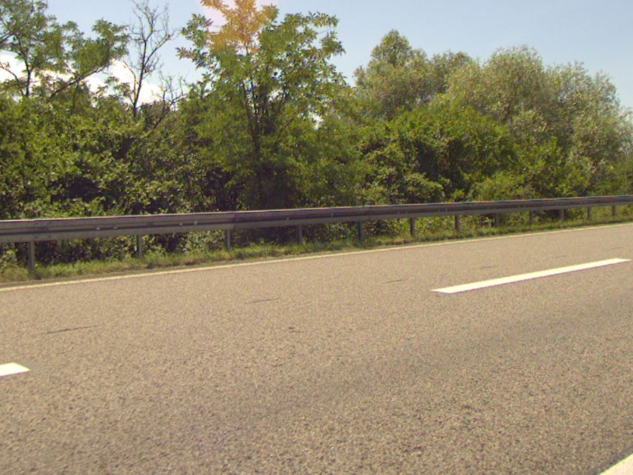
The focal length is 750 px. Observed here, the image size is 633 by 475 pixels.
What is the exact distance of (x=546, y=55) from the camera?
44.1m

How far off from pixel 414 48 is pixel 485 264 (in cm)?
4385

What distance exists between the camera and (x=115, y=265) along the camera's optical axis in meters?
11.3

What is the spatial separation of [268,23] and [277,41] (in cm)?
204

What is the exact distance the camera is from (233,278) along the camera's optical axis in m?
10.4

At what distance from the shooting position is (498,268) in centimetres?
1218

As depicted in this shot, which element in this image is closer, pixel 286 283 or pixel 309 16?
pixel 286 283

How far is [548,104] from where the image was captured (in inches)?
1708

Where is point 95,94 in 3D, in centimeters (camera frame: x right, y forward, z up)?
(-823, 2691, 512)

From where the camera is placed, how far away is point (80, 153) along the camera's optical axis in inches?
618

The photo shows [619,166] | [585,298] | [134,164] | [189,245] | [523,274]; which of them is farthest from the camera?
[619,166]

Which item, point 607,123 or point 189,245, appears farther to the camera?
point 607,123

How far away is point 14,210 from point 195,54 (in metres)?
6.42

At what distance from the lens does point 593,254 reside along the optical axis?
14679 mm

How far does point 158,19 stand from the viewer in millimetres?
19746

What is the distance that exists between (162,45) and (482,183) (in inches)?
433

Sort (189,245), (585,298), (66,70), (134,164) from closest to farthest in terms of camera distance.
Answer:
(585,298) → (189,245) → (134,164) → (66,70)

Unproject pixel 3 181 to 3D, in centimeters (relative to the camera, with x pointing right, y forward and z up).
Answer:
(-560, 1277, 94)

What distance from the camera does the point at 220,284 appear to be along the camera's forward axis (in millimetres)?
9959

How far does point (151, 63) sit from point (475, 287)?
457 inches

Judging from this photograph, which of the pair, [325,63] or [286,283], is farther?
[325,63]

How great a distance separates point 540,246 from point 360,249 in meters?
3.88

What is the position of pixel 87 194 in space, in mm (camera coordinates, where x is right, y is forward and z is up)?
(-4740, 15074, 821)
